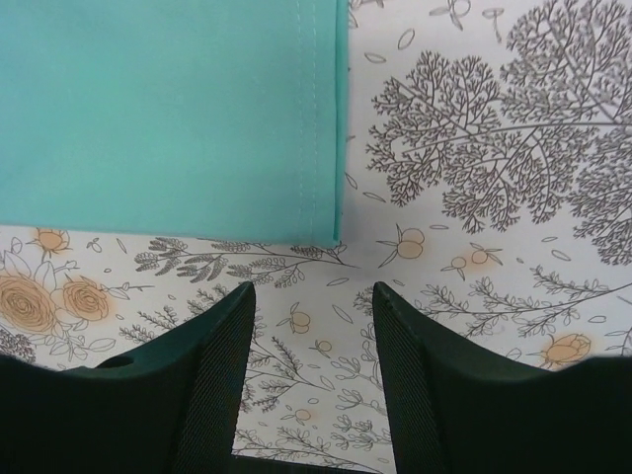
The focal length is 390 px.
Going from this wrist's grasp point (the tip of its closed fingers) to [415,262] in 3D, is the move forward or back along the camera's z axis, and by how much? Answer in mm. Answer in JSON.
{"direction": "forward", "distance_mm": 25}

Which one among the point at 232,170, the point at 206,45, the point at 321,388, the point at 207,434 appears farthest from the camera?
the point at 321,388

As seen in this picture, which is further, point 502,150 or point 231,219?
point 231,219

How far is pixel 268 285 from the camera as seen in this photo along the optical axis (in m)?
0.191

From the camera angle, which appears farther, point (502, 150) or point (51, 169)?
point (51, 169)

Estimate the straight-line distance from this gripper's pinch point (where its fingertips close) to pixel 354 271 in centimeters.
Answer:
3.7

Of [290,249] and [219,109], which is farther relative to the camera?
[290,249]

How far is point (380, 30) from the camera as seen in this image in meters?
0.137

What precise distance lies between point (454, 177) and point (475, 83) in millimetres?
35

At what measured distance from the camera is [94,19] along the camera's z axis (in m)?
0.148

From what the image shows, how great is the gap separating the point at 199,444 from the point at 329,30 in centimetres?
13.5

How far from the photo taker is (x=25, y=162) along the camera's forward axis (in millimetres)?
179

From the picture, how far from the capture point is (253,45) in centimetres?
14.4

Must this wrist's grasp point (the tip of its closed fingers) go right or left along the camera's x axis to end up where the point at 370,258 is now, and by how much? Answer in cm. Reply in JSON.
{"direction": "right", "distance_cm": 2.6}

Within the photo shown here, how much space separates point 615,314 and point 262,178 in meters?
0.168

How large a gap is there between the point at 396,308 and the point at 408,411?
32 millimetres

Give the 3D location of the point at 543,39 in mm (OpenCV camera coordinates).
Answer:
(78, -69, 131)

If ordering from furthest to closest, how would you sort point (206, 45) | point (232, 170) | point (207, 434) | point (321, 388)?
1. point (321, 388)
2. point (232, 170)
3. point (206, 45)
4. point (207, 434)

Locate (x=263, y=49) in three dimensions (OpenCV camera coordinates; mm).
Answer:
(-20, -72, 145)

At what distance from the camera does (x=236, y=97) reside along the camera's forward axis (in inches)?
6.05

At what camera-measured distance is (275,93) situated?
0.495 feet

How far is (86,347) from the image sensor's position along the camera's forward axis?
0.228m

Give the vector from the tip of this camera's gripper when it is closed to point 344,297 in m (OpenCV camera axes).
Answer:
(0.015, 0.008, 0.038)

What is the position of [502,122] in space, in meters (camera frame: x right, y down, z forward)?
(0.070, -0.044, 0.144)

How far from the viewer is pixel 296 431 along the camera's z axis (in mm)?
234

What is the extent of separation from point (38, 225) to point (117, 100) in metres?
0.084

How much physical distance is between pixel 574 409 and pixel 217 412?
78mm
